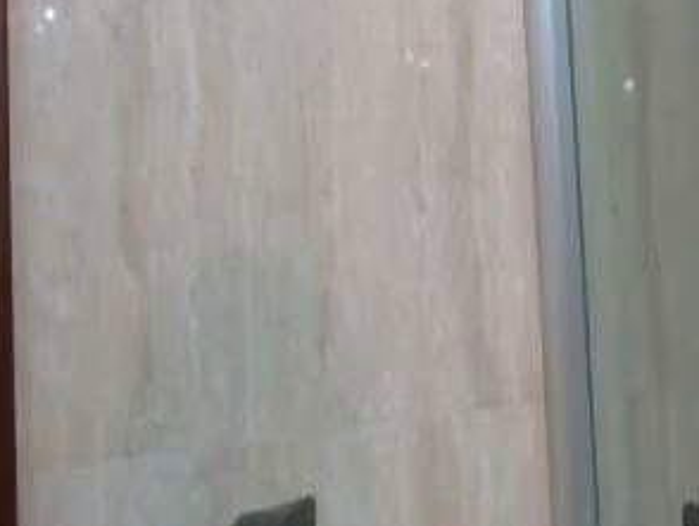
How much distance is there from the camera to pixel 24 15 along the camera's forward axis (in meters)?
0.64

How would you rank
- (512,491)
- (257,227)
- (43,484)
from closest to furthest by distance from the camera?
1. (43,484)
2. (257,227)
3. (512,491)

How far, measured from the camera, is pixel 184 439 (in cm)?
65.7

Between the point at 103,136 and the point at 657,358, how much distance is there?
19.54 inches

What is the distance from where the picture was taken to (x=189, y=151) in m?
0.68

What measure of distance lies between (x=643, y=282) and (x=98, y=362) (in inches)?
18.65

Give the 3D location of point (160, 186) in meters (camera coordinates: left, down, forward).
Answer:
(0.150, -0.047, 0.664)

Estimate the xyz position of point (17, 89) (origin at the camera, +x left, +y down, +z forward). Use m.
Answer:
(0.246, -0.099, 0.631)

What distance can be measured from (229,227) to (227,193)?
0.84 inches

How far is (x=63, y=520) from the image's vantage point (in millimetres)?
621

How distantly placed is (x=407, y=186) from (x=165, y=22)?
9.45 inches

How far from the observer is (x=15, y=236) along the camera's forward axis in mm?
622

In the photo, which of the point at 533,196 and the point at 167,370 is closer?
the point at 167,370

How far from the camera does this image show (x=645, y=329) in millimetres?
697

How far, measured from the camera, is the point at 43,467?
2.029 feet

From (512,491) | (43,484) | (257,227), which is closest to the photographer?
(43,484)

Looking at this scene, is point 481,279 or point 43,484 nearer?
point 43,484

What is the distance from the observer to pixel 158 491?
647 mm

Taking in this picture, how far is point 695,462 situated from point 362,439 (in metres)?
0.30

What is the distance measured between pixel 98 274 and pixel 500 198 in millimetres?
383

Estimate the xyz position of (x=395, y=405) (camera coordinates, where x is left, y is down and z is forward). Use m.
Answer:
(-0.046, 0.100, 0.729)

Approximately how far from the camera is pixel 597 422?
29.53 inches

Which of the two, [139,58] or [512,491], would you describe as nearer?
[139,58]
